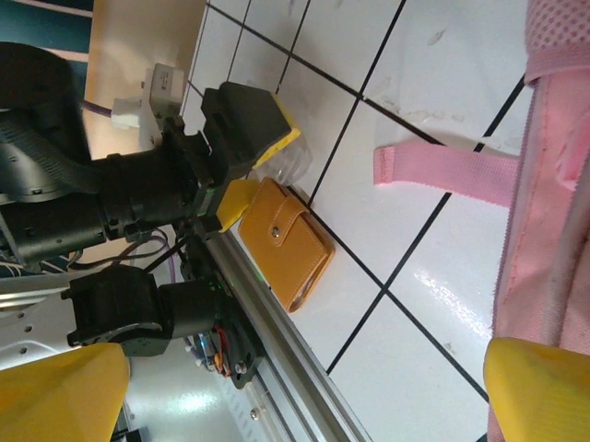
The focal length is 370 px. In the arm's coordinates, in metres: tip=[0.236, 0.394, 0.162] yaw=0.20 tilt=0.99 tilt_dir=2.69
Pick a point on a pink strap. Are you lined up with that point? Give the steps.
Pink strap: at (484, 177)
Going straight down, the gripper lands at: (523, 299)
Error right in the picture ≈ -0.010 m
Error up in the picture ≈ 0.064 m
Picture right, in the arm's axes = (cos(yaw), sin(yaw)) = (cos(0.20), sin(0.20)) = (0.980, 0.199)
Picture up, in the arm's axes = (-sin(yaw), cos(yaw)) = (-0.199, 0.980)
Move = error right · picture right + error up · picture up = -0.010 · (0.980, 0.199) + 0.064 · (-0.199, 0.980) = (-0.023, 0.061) m
Goal = tip + move = (0.236, 0.394) + (-0.023, 0.061) = (0.213, 0.455) m
Distance to move = √((-0.023)² + 0.061²) = 0.065 m
Lined up (within 0.02 m)? 0.065 ≥ 0.02, so no
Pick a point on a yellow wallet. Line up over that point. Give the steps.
Yellow wallet: at (289, 246)
Going straight down, the gripper lands at: (523, 299)
Error right in the picture ≈ -0.173 m
Error up in the picture ≈ 0.030 m
Picture right, in the arm's axes = (cos(yaw), sin(yaw)) = (cos(0.20), sin(0.20)) = (0.980, 0.199)
Picture up, in the arm's axes = (-sin(yaw), cos(yaw)) = (-0.199, 0.980)
Move = error right · picture right + error up · picture up = -0.173 · (0.980, 0.199) + 0.030 · (-0.199, 0.980) = (-0.176, -0.005) m
Goal = tip + move = (0.236, 0.394) + (-0.176, -0.005) = (0.060, 0.389) m
Distance to move = √((-0.176)² + (-0.005)²) = 0.176 m
Lined up to begin with (within 0.02 m)? 0.176 ≥ 0.02, so no
